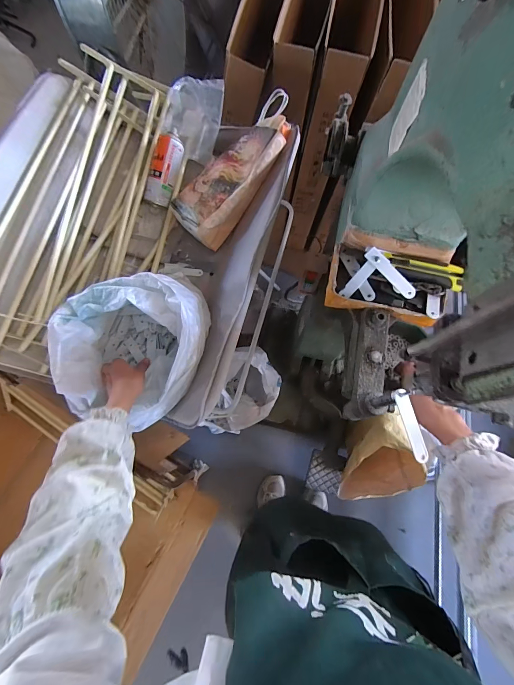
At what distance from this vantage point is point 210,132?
0.813m

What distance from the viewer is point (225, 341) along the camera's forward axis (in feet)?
1.847

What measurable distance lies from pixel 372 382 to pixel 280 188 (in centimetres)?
44.9

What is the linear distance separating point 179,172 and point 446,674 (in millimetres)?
927

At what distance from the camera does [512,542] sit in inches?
13.00

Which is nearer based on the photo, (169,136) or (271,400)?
(169,136)

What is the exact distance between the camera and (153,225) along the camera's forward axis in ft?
2.705

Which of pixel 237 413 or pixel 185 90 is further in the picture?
pixel 237 413

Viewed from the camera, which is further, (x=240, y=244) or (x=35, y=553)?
(x=240, y=244)

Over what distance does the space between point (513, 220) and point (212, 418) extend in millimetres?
1140

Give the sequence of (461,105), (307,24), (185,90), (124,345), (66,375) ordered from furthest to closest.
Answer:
(307,24), (185,90), (124,345), (66,375), (461,105)

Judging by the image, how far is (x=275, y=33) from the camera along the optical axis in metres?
0.839

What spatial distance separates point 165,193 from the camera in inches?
30.69

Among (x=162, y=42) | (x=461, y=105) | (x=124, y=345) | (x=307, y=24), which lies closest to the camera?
(x=461, y=105)

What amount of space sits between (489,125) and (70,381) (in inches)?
25.05

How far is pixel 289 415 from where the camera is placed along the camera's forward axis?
1290 mm

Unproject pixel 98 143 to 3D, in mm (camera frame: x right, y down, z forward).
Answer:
(-388, -484, 761)

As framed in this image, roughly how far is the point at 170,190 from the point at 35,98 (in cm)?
36.2

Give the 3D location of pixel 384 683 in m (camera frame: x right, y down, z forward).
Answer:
(0.068, 0.181, 0.165)

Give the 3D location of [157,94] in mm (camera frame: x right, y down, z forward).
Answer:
(-264, -659, 829)

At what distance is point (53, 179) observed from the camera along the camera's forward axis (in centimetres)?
73.5

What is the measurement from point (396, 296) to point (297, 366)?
2.389ft

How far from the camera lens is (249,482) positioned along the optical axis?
4.253 ft
